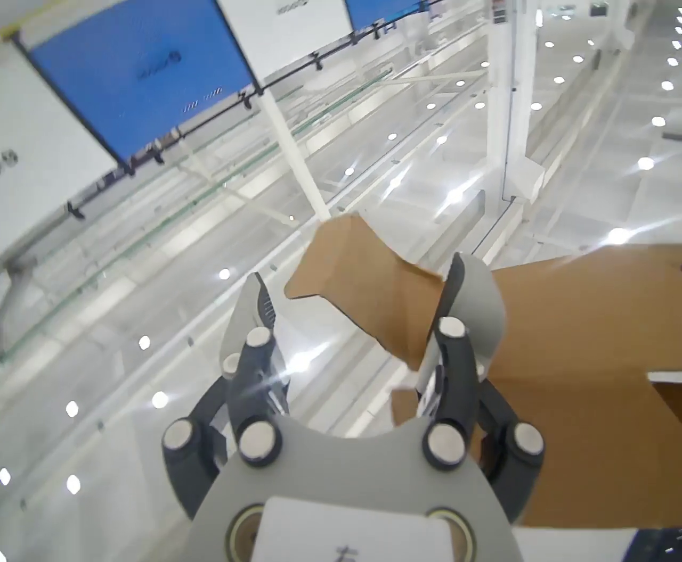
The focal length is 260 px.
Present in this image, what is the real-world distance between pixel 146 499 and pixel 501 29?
26.185 ft

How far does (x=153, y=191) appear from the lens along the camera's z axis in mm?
4265

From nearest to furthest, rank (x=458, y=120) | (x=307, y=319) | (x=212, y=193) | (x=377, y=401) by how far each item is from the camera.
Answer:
1. (x=377, y=401)
2. (x=307, y=319)
3. (x=212, y=193)
4. (x=458, y=120)

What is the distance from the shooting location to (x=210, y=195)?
452.6 centimetres

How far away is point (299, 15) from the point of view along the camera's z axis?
252.3cm

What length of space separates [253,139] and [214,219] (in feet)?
5.387

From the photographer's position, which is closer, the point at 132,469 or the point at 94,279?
the point at 132,469

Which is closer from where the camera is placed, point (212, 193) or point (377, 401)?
point (377, 401)

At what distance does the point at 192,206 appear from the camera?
447.0cm

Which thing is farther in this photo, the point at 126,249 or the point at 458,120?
the point at 458,120

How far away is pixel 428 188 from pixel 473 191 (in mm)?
765

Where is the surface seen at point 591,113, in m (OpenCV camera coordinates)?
(4.441, -2.905, 4.549)

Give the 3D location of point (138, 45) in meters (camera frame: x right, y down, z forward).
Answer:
(-1.798, -1.857, 1.878)

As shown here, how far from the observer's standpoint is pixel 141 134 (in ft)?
6.905

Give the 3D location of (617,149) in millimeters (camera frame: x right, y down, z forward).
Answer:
(4507, -2039, 4137)

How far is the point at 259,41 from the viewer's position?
2.385 metres

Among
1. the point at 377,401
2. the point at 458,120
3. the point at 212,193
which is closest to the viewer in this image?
the point at 377,401

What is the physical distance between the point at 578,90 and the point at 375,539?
25.009ft

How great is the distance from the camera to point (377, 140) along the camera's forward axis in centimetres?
521.6

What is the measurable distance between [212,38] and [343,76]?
299.4 centimetres

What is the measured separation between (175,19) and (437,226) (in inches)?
161.64

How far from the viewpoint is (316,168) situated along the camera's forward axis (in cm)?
511.7

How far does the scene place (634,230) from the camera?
3.373 m
